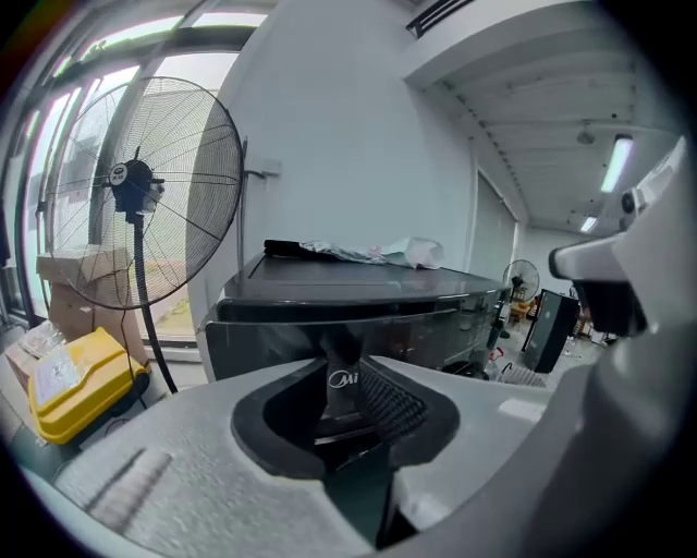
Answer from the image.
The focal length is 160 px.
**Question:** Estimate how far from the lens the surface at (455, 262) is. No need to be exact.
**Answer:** Around 62 inches.

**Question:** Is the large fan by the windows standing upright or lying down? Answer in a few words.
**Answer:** Standing upright

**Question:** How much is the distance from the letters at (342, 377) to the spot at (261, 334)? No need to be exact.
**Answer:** Around 3 inches.

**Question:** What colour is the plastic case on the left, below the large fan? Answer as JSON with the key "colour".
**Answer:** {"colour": "yellow"}

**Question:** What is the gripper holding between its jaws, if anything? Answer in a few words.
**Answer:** Nothing

